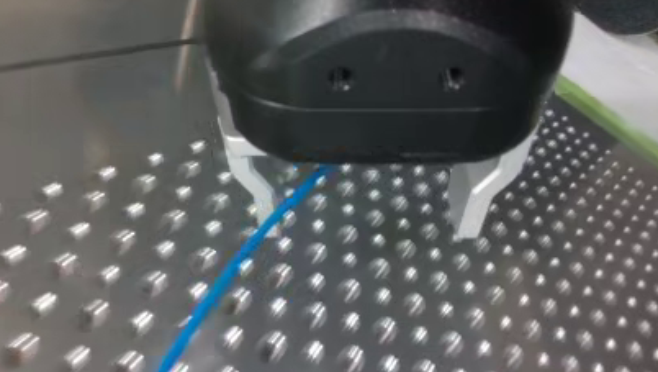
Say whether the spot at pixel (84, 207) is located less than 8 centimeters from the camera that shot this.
Nope.
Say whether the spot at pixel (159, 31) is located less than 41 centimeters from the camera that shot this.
Yep.
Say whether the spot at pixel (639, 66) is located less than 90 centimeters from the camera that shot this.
Yep.
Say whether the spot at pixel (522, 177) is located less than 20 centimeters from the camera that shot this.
Nope.
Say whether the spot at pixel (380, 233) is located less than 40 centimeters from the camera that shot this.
Yep.
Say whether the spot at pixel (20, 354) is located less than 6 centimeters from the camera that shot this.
Nope.
